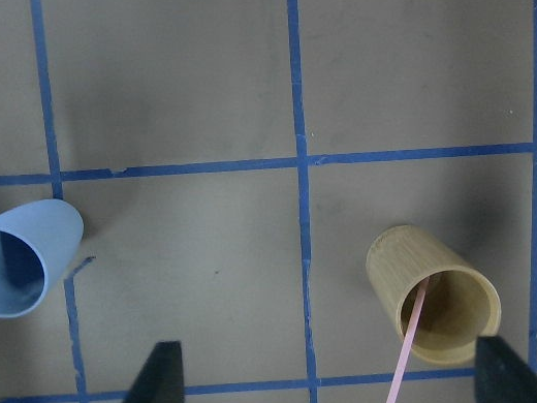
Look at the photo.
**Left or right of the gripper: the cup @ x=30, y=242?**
For the cup @ x=30, y=242, it's left.

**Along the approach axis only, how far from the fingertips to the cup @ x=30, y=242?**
I'd say 206 millimeters.

